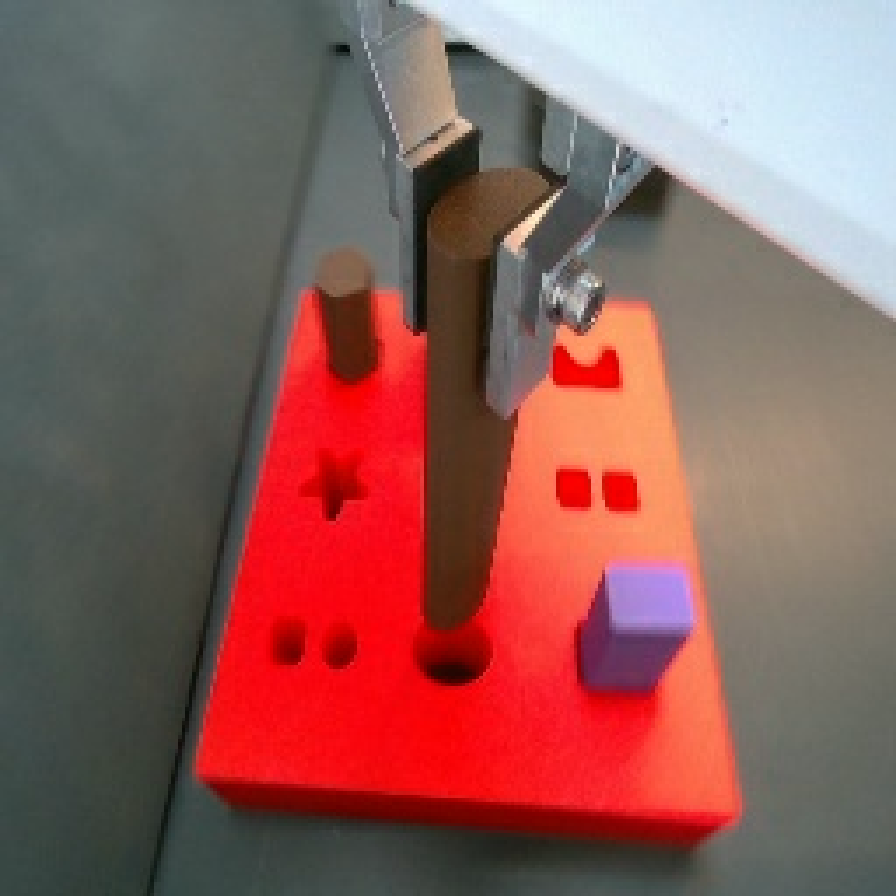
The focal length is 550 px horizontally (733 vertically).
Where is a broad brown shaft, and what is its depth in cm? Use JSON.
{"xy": [467, 446], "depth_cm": 16.8}
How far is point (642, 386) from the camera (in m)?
0.33
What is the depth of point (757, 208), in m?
0.07
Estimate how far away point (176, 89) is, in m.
0.41
